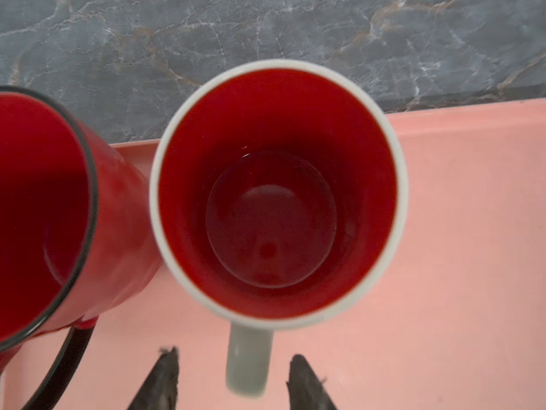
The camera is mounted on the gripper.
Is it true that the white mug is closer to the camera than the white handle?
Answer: no
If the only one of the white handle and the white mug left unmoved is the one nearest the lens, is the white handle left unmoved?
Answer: yes
